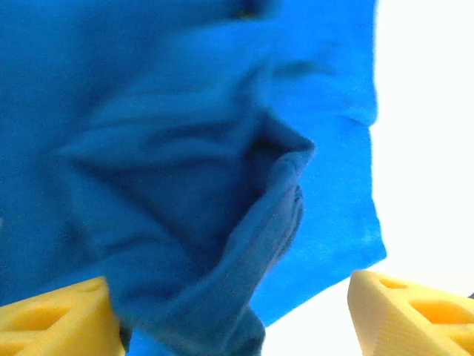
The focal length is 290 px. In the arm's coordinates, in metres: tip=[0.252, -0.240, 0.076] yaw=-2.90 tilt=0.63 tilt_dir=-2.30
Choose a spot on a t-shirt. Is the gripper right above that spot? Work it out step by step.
T-shirt: at (149, 111)
Going straight down, the gripper lands at: (186, 243)
Error right in the picture ≈ -0.015 m
Error up in the picture ≈ 0.059 m
Picture right, in the arm's axes = (cos(yaw), sin(yaw)) = (cos(-2.90), sin(-2.90)) = (-0.971, -0.239)
Picture up, in the arm's axes = (-sin(yaw), cos(yaw)) = (0.239, -0.971)
Move = error right · picture right + error up · picture up = -0.015 · (-0.971, -0.239) + 0.059 · (0.239, -0.971) = (0.029, -0.054) m
New position = tip + move = (0.252, -0.240) + (0.029, -0.054) = (0.281, -0.294) m
Length of the move = √(0.029² + (-0.054)²) = 0.061 m
Lined up (within 0.02 m)? 0.061 ≥ 0.02, so no
